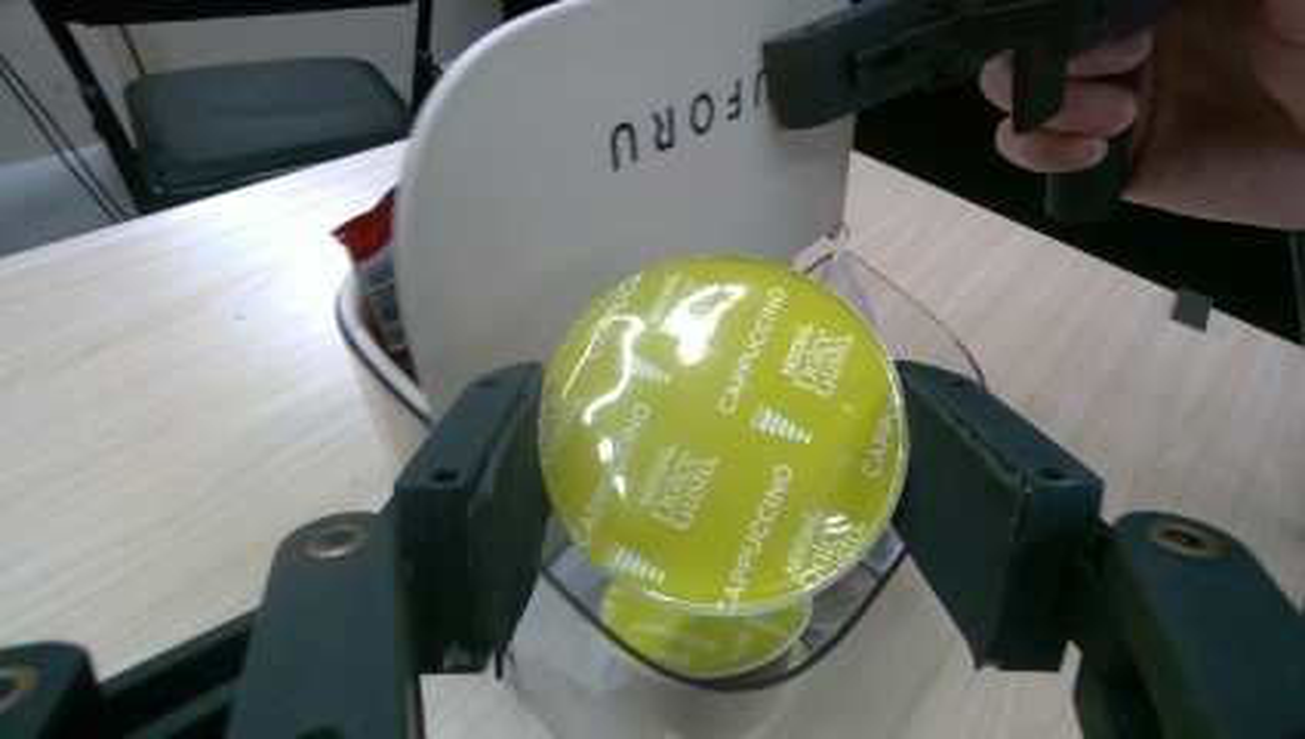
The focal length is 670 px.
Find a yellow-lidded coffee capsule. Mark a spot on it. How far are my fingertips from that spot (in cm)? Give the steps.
Where the fingertips would meet: pixel (709, 414), depth ~ 11.4 cm
Yellow-lidded coffee capsule: pixel (721, 423), depth ~ 8.5 cm
Ahead = object depth - fingertip depth = 8.5 - 11.4 = -2.9 cm
Right of the fingertips ~ -0.1 cm
Down from the fingertips ~ -0.1 cm
Total distance = sqrt(ahead**2 + right**2 + down**2) = sqrt((-2.9)**2 + (-0.1)**2 + (-0.1)**2) = 2.9 cm
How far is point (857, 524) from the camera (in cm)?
8.2
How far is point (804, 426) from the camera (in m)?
0.08
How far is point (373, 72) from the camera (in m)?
1.19
